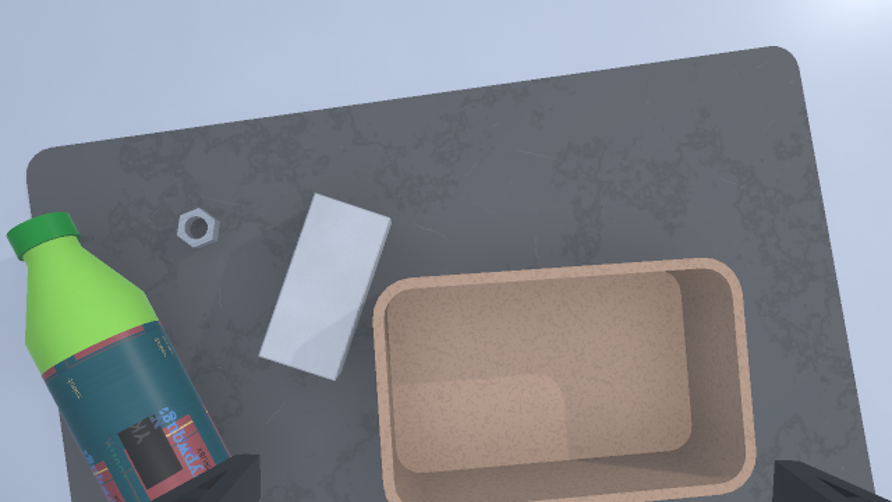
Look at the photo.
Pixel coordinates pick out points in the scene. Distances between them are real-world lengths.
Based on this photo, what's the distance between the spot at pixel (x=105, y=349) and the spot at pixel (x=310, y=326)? Approximately 96 millimetres
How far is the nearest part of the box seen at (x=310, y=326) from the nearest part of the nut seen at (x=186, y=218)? Approximately 49 millimetres
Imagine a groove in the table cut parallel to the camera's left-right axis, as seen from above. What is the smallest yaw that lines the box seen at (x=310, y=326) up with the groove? Approximately 72 degrees
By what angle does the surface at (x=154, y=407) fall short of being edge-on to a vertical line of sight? Approximately 51 degrees
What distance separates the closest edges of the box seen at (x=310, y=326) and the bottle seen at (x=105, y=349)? Approximately 39 millimetres
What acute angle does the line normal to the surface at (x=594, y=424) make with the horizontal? Approximately 90 degrees
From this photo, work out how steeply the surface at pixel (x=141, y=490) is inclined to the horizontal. Approximately 3 degrees
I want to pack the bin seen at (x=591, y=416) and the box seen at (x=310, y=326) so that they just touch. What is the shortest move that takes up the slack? Approximately 8 millimetres
